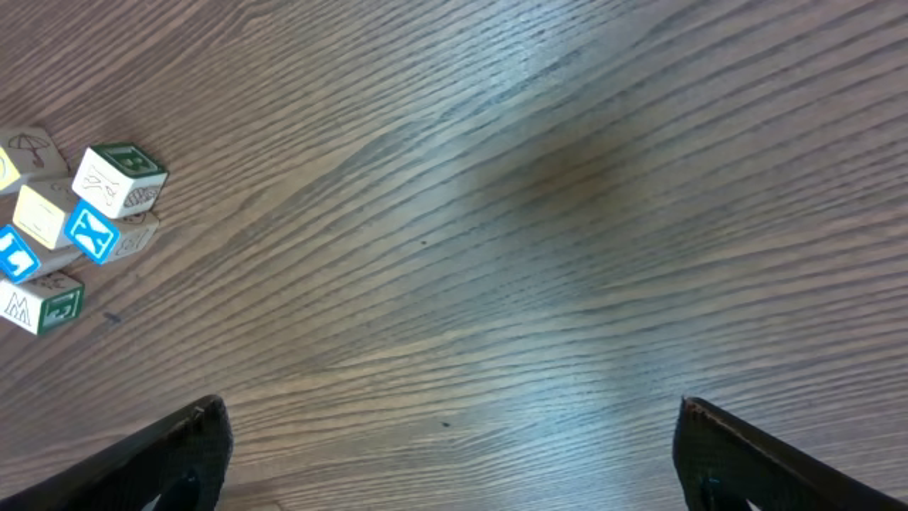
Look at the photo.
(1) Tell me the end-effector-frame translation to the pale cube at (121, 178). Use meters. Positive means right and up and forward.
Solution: -0.183, 0.004, 0.174
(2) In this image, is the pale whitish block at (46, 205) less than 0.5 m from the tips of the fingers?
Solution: Yep.
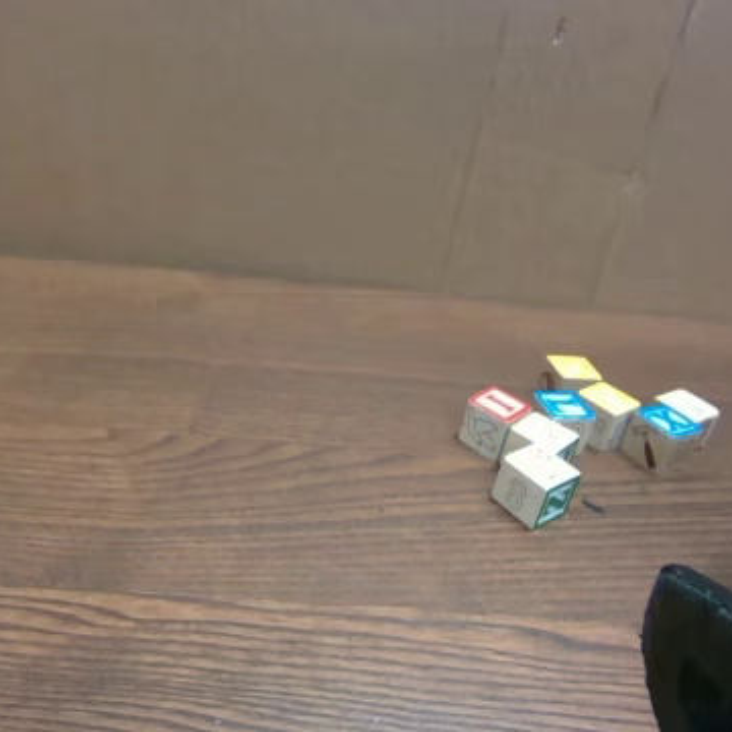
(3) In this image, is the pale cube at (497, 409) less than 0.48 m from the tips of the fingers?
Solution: Yep.
